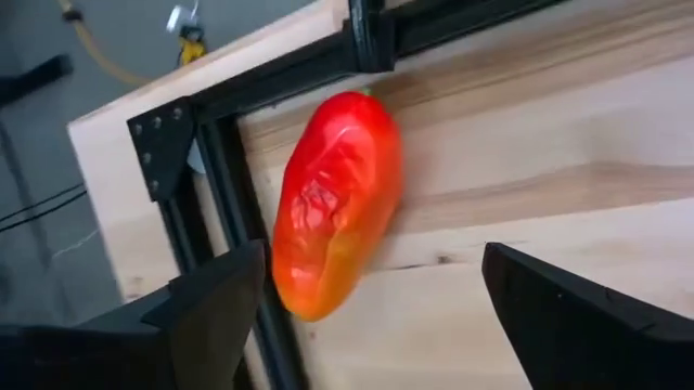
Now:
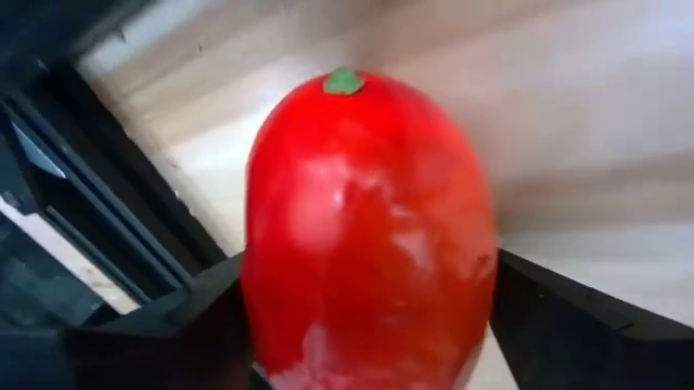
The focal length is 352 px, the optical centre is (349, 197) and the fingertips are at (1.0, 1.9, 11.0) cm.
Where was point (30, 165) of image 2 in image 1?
[183, 166]
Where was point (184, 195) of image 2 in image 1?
[263, 202]
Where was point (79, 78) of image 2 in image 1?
[236, 124]
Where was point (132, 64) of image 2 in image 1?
[273, 119]
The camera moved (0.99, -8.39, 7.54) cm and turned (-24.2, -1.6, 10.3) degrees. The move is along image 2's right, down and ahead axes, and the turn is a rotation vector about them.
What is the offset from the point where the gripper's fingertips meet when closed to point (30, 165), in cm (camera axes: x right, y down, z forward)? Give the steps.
Same point in image 1: (183, 166)
Lens distortion: small
With the camera's turn undone = (183, 166) rotated by (24.2, 1.6, -10.3) degrees = (159, 38)
Shift in x = 159 - 30 = 129 px
Pixels from centre = 159 - 349 = -190 px
Depth = (focal length × move right - pixels from centre × move ahead) / shift = (352 × 0.99 - (-190) × 7.54) / 129 = (348.48 - (-1432.6)) / 129 = 1781.08 / 129 = 13.8 cm
Right of the camera ≈ -12.7 cm
Down from the camera ≈ -1.3 cm
Offset = (right, down, depth) - fingertips = (-12.7, -1.3, 13.8) - (1.0, 1.9, 11.0) = (-13.7, -3.2, 2.8) cm
Between the fingers? no
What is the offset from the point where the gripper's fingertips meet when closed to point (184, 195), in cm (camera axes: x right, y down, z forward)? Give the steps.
Same point in image 1: (263, 202)
Lens distortion: small
With the camera's turn undone = (263, 202) rotated by (24.2, 1.6, -10.3) degrees = (255, 63)
Shift in y = 63 - 195 = -132 px
Pixels from centre = 63 - 197 = -134 px
Depth = (focal length × move down - pixels from centre × move ahead) / shift = (352 × (-8.39) - (-134) × 7.54) / (-132) = (-2953.28 - (-1010.36)) / (-132) = -1942.92 / (-132) = 14.7 cm
Right of the camera = (x - centre x) × depth / focal length = (184 - 349) × 14.7 / 352 = -6.9 cm
Down from the camera = (y - centre y) × depth / focal length = (195 - 197) × 14.7 / 352 = -0.1 cm
Offset = (right, down, depth) - fingertips = (-6.9, -0.1, 14.7) - (1.0, 1.9, 11.0) = (-7.9, -2.0, 3.7) cm
Between the fingers? no
